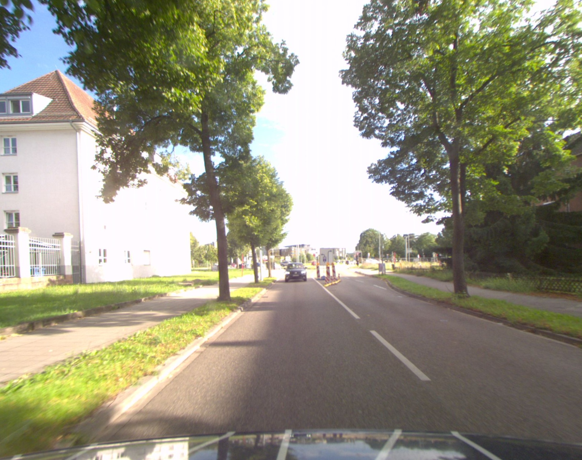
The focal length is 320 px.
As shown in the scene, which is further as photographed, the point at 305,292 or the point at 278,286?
the point at 278,286

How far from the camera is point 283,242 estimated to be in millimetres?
32275

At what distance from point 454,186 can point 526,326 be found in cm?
516

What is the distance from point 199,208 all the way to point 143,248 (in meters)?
22.4

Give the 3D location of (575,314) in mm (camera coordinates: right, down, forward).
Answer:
(7969, 2390, 8933)

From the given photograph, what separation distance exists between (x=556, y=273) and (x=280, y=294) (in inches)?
656

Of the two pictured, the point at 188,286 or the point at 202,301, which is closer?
the point at 202,301

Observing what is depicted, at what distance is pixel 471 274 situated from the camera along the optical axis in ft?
68.2

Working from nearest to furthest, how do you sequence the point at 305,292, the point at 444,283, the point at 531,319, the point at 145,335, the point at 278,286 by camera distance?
the point at 145,335
the point at 531,319
the point at 305,292
the point at 444,283
the point at 278,286

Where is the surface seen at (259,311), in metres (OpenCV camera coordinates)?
(-1.14, 2.94, 11.34)

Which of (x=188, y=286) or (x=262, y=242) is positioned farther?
(x=262, y=242)

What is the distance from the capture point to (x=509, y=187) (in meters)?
20.1

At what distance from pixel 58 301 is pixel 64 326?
226 inches

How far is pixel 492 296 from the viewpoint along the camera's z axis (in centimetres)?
1379

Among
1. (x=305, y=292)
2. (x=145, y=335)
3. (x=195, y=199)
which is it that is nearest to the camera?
(x=145, y=335)

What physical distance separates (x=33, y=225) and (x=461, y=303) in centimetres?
2755

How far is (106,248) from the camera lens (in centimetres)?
2611

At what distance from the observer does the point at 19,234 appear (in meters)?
17.7

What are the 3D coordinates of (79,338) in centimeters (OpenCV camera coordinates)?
(-481, 246, 708)

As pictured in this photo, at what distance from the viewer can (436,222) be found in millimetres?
13112

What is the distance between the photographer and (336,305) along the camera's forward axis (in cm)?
1247

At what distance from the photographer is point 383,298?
15107 millimetres

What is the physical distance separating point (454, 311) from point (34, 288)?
21552 millimetres
